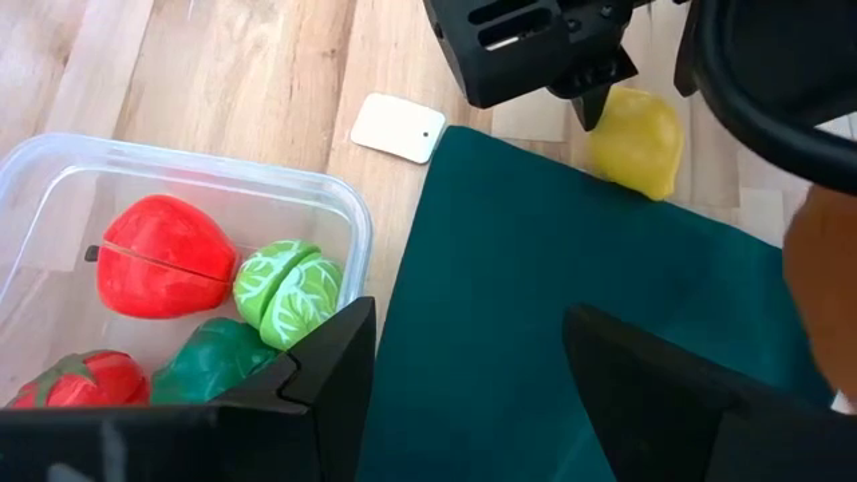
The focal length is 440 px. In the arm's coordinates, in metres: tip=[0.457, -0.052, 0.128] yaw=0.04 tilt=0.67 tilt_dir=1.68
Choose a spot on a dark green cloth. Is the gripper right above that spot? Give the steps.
Dark green cloth: at (537, 240)
Spot straight below the gripper: (457, 353)
Error right in the picture ≈ 0.043 m
Error up in the picture ≈ 0.059 m
Picture right, in the arm's axes = (cos(yaw), sin(yaw)) = (cos(0.04), sin(0.04)) = (0.999, 0.040)
Picture up, in the arm's axes = (-sin(yaw), cos(yaw)) = (-0.040, 0.999)
Move = error right · picture right + error up · picture up = 0.043 · (0.999, 0.040) + 0.059 · (-0.040, 0.999) = (0.041, 0.061) m
Goal = tip + move = (0.457, -0.052) + (0.041, 0.061) = (0.498, 0.009) m
Length of the move = √(0.041² + 0.061²) = 0.073 m
Lined up (within 0.02 m)? 0.073 ≥ 0.02, so no
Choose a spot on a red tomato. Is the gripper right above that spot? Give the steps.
Red tomato: at (97, 379)
Spot straight below the gripper: (457, 353)
Error right in the picture ≈ -0.158 m
Error up in the picture ≈ -0.015 m
Picture right, in the arm's axes = (cos(yaw), sin(yaw)) = (cos(0.04), sin(0.04)) = (0.999, 0.040)
Picture up, in the arm's axes = (-sin(yaw), cos(yaw)) = (-0.040, 0.999)
Move = error right · picture right + error up · picture up = -0.158 · (0.999, 0.040) + (-0.015) · (-0.040, 0.999) = (-0.157, -0.021) m
Goal = tip + move = (0.457, -0.052) + (-0.157, -0.021) = (0.300, -0.073) m
Length of the move = √((-0.157)² + (-0.021)²) = 0.158 m
Lined up (within 0.02 m)? 0.158 ≥ 0.02, so no
